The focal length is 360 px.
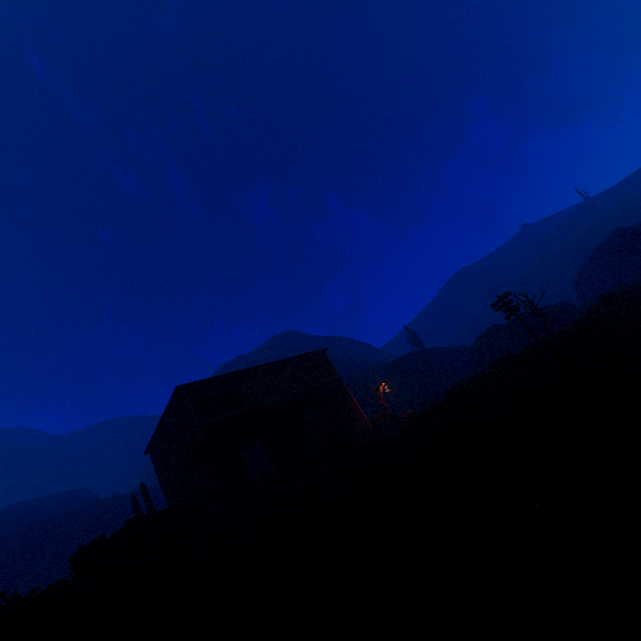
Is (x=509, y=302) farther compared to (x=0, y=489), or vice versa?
(x=0, y=489)

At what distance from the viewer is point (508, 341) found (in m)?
32.1

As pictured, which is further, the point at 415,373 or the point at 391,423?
the point at 415,373

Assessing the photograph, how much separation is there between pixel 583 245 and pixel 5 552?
8376cm

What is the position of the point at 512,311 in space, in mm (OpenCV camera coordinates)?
(10825, -523, 19985)

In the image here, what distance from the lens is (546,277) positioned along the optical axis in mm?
59938

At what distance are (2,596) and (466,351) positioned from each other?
143ft

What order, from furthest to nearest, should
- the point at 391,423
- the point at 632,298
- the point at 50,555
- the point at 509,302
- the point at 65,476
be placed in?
the point at 65,476
the point at 50,555
the point at 391,423
the point at 509,302
the point at 632,298

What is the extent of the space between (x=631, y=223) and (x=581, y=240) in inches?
256

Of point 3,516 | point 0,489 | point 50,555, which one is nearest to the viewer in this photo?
point 50,555

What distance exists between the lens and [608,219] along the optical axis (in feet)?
188

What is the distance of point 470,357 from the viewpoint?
4216 cm

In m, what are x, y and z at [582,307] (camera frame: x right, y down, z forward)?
(22.48, -1.08, 30.25)

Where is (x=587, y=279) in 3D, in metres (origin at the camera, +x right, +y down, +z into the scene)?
(31.65, -4.79, 41.69)

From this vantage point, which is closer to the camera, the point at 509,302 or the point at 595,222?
the point at 509,302

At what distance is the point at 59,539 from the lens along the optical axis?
35670mm

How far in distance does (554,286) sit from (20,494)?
10480cm

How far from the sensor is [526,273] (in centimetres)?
6498

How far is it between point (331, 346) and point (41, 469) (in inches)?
2803

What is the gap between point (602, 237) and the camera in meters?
55.5

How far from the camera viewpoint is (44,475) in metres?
78.3

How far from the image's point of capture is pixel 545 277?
60.2 meters

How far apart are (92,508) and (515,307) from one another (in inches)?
1847
